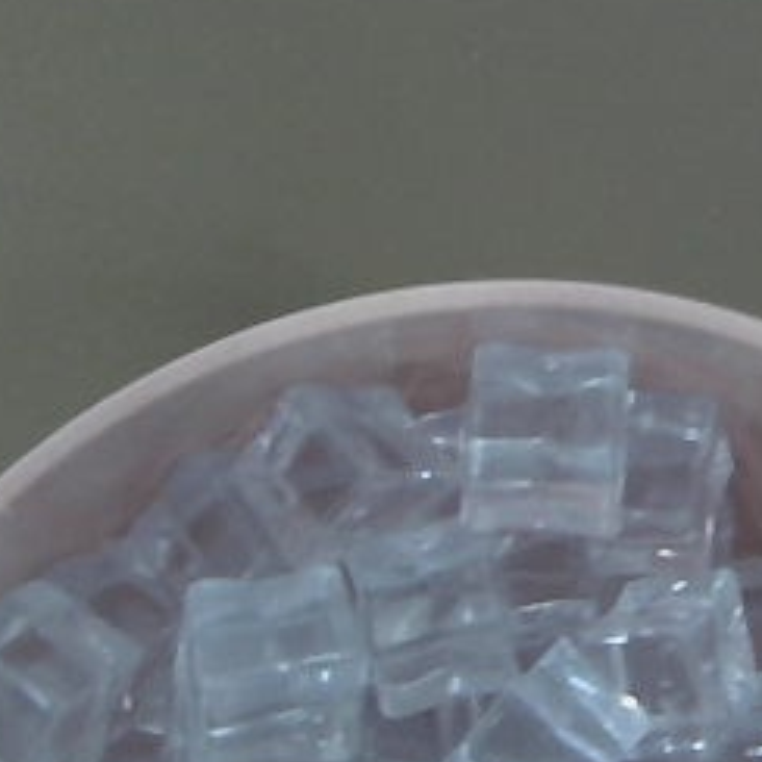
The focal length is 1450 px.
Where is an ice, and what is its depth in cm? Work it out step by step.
Pixel: (548, 410)
Endpoints: (468, 435), (627, 445)
Span in pixels = √((627 − 468)² + (445 − 435)²) = 159 px
True span ≈ 2.4 cm
Depth = focal length × true span ÷ span in pixels = 1450 × 2.4 ÷ 159 = 21.9 cm
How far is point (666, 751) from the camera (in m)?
0.225
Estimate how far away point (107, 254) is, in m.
0.284
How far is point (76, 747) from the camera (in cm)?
20.8
